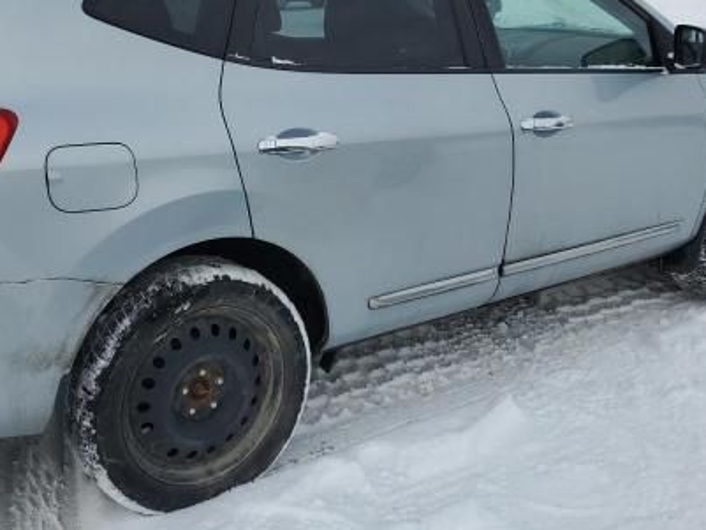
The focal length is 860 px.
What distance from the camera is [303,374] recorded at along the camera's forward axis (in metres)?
2.81

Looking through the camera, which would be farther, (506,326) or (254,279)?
(506,326)

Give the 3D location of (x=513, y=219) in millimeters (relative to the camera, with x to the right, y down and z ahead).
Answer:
(581, -169, 3184)

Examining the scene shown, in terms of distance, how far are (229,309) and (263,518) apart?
63cm

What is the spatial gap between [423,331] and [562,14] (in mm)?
1481

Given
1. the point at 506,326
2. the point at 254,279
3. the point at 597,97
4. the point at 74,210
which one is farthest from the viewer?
the point at 506,326

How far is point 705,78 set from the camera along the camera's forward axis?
3787mm

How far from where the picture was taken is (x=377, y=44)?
111 inches

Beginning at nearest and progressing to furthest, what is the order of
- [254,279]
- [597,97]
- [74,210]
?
1. [74,210]
2. [254,279]
3. [597,97]

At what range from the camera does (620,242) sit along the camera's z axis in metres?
3.65

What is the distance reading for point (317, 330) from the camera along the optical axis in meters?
2.90

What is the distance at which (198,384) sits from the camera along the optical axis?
8.49 feet

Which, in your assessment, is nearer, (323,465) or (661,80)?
(323,465)

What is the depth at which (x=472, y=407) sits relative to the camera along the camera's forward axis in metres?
3.27

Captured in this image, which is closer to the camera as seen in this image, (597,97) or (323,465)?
(323,465)

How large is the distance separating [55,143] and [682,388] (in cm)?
252

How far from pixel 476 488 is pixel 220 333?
3.11ft

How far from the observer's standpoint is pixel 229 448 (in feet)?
8.89

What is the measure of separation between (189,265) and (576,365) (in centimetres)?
183

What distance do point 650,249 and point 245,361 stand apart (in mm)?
2024

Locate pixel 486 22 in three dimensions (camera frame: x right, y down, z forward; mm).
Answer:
(483, -880, 3107)

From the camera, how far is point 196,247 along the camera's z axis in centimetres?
249

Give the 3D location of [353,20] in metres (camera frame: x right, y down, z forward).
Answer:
(0.00, -0.80, 2.78)
